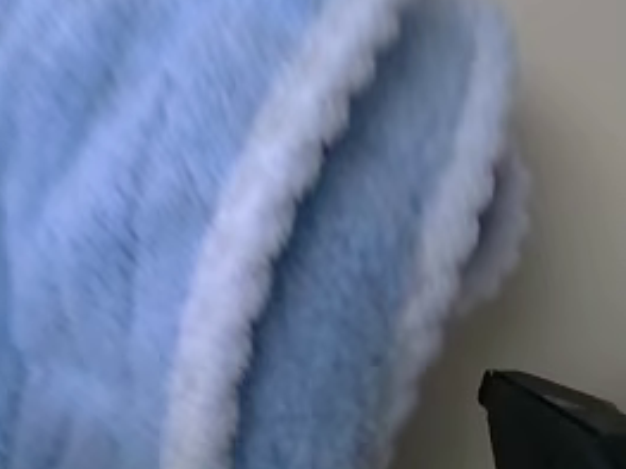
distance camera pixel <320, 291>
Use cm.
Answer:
12.1 cm
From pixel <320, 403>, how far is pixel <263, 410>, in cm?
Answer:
0.7 cm
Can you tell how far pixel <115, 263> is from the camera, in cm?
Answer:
12.7 cm
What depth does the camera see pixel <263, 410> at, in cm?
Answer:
11.8 cm
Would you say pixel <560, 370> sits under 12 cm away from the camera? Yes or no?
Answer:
no
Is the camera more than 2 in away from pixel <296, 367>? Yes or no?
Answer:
yes
